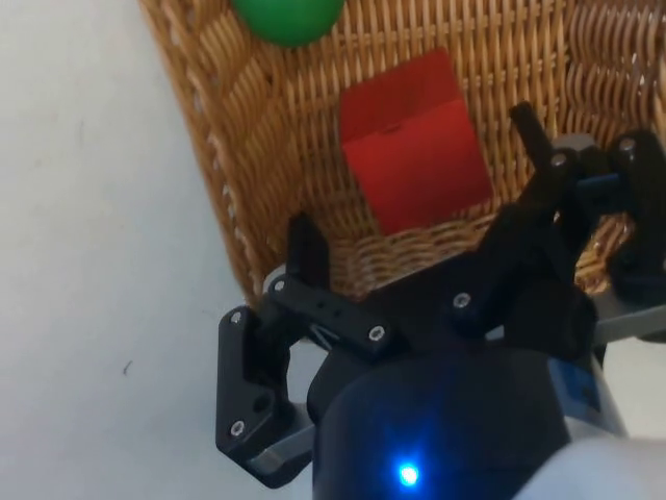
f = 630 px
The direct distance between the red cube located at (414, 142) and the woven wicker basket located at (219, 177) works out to 0.08 meters.
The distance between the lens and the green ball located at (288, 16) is 0.23 meters.
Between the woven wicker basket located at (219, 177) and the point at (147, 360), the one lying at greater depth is the point at (147, 360).
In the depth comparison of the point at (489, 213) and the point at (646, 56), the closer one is the point at (646, 56).
